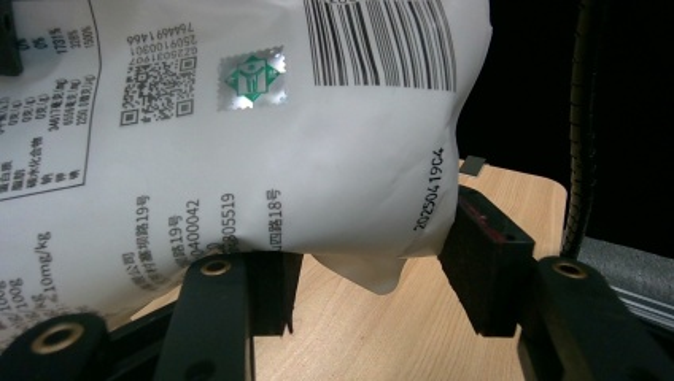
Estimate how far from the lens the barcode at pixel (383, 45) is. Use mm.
74
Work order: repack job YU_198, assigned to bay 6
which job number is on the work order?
The job number is YU_198.
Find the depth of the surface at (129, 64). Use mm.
82
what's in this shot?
A robot gripper's black jaws are around a white plastic package with printed Chinese text and codes, above a wood-look table.
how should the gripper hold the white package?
Gently, without puncturing the film.
